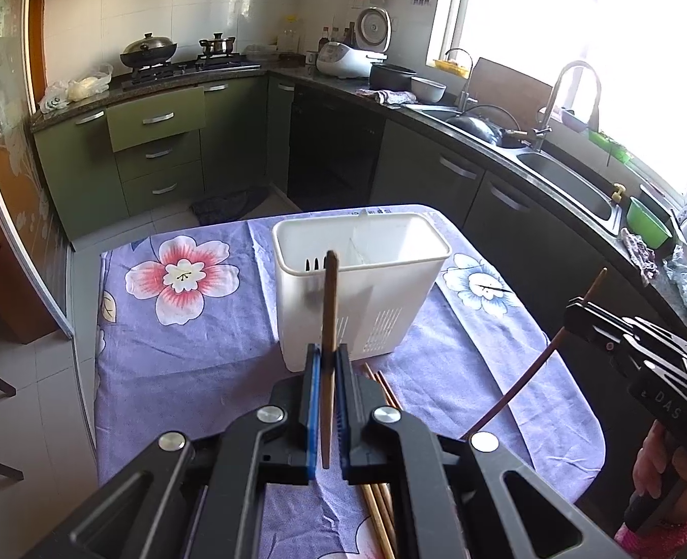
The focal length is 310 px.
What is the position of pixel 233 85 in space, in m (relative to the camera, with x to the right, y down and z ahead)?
(-0.542, -0.988, 1.294)

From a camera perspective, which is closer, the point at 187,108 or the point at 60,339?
the point at 60,339

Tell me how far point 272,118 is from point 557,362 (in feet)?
5.476

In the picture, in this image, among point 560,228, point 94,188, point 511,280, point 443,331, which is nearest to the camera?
point 443,331

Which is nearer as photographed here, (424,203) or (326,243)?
(326,243)

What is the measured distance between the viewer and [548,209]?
2.102 feet

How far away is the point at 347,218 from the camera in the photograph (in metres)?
0.265

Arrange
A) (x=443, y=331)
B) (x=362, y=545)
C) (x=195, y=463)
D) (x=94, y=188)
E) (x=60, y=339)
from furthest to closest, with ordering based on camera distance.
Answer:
(x=94, y=188), (x=60, y=339), (x=443, y=331), (x=362, y=545), (x=195, y=463)

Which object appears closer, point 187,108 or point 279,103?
point 187,108

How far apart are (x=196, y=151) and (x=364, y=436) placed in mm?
1714

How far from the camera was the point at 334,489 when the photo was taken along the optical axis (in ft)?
0.792

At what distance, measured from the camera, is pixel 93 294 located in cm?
112.9

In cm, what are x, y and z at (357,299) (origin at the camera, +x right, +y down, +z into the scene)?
(1.1, 1.6, 25.2)

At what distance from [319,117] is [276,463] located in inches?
53.56

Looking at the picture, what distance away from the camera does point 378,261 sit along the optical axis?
305 mm

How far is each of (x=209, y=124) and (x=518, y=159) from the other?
141.3 cm

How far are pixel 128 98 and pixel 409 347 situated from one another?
1.506m

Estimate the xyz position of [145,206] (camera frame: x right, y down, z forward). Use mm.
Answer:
(-1085, -402, 1436)

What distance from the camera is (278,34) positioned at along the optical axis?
1.649 metres

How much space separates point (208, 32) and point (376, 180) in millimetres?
1553

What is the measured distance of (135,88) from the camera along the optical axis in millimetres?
1005

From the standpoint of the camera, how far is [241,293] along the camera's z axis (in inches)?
15.30

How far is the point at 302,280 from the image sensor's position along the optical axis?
215 millimetres
